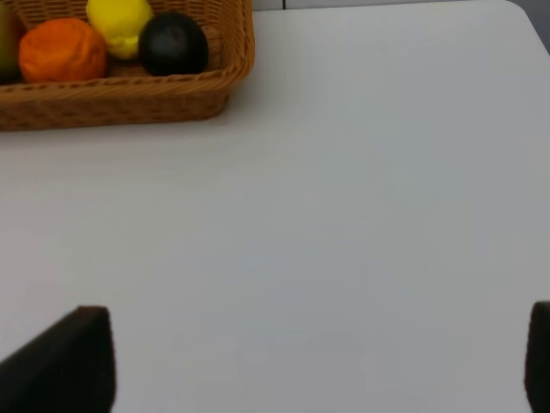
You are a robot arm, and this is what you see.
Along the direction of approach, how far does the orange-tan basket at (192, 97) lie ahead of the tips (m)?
~0.390 m
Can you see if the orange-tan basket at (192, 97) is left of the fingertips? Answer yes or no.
yes
